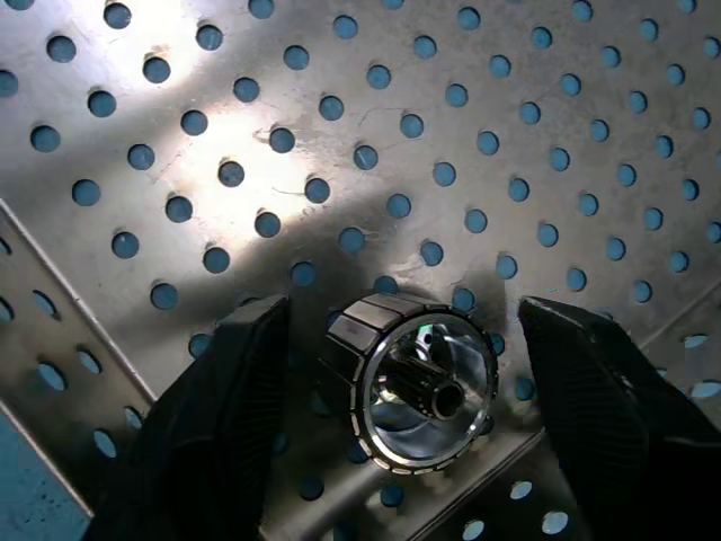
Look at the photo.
What depth does the camera see the surface at (371, 407) at?
a: 9.2 cm
b: 18.5 cm
Answer: a
So how far is the surface at (522, 97) from the metal rollers at (416, 383)?
a: 12.7 cm
b: 8.5 cm
Answer: b
What's the length of the vector from the surface at (313, 222) to the surface at (125, 344)?
a: 2.7 cm
b: 5.1 cm
c: 18.1 cm
d: 9.6 cm
Answer: b
What distance separates the surface at (223, 416) from the camera?
a: 1.8 cm
b: 6.3 cm
c: 2.7 cm
d: 4.1 cm
Answer: b
What is the direct line distance between the surface at (223, 416) and the surface at (653, 248)?
a: 83.5 cm
b: 24.3 cm
c: 13.1 cm
d: 45.0 cm
Answer: c
Camera-to-metal rollers at (416, 383) range?
a: 43.4 cm
b: 9.1 cm
c: 15.3 cm
d: 25.8 cm
Answer: b
